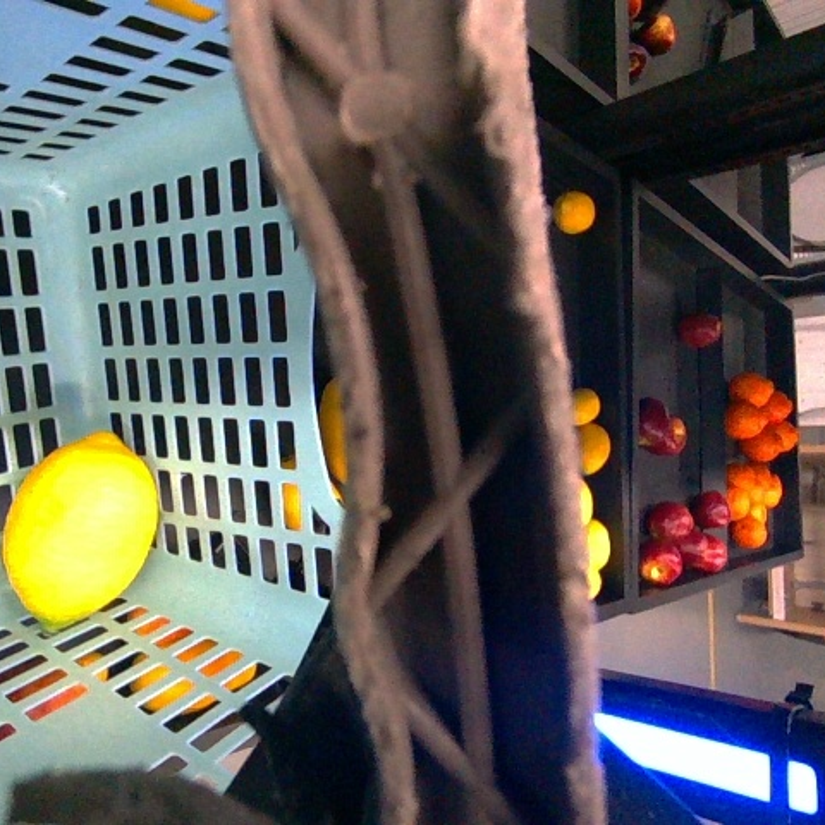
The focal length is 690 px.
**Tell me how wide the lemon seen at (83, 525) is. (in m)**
About 0.077 meters, judging by the image.

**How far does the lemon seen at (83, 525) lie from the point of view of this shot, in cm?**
Roughly 29.5 centimeters.

